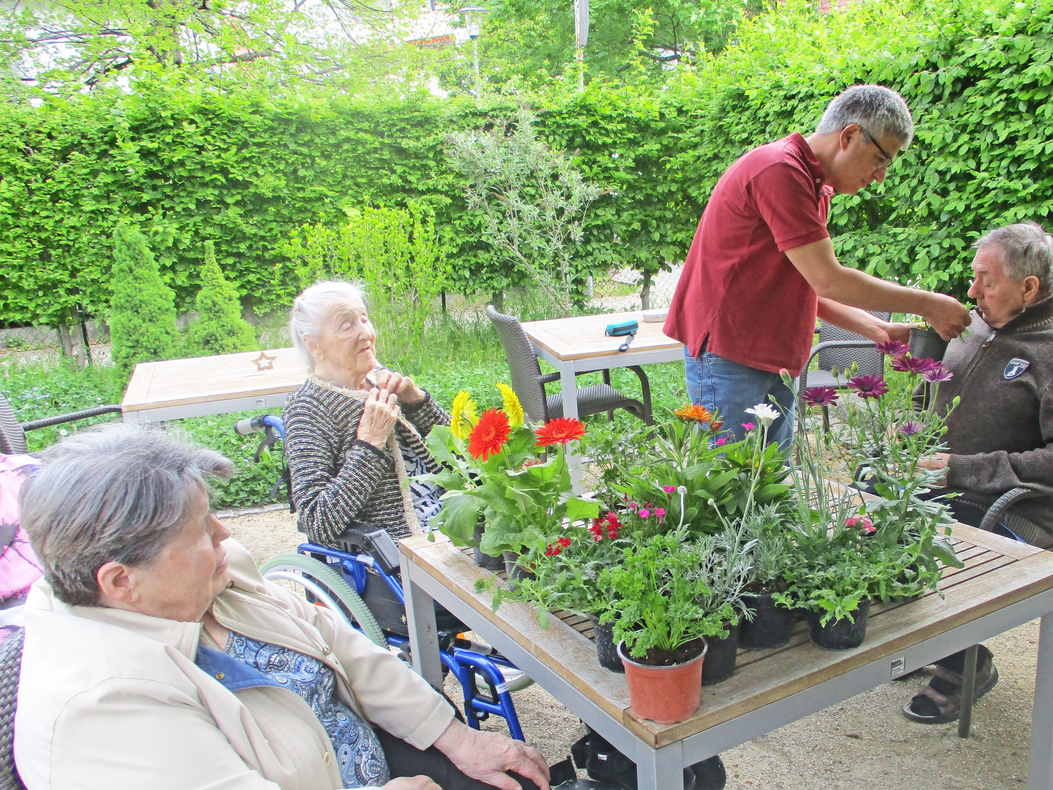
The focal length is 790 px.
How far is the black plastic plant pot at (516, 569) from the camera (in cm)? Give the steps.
Edges: (512, 551), (517, 581)
Real span ≈ 5.8 cm
Span in the image = sqrt((517 - 512)^2 + (581 - 551)^2) = 30 px
Distance from the camera = focal length * real span / span in the image = 790 * 5.8 / 30 = 152.7 cm
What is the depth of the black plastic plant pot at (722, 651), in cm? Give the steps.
Edges: (730, 624), (726, 679)
Real span ≈ 8.5 cm
Span in the image = sqrt((730 - 726)^2 + (679 - 624)^2) = 55 px
Distance from the camera = focal length * real span / span in the image = 790 * 8.5 / 55 = 122.1 cm
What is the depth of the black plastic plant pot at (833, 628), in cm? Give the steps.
Edges: (805, 615), (868, 615)
Real span ≈ 10.3 cm
Span in the image = 868 - 805 = 63 px
Distance from the camera = focal length * real span / span in the image = 790 * 10.3 / 63 = 129.2 cm
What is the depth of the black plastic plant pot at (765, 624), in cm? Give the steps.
Edges: (739, 624), (792, 624)
Real span ≈ 8.8 cm
Span in the image = 792 - 739 = 53 px
Distance from the camera = focal length * real span / span in the image = 790 * 8.8 / 53 = 131.2 cm
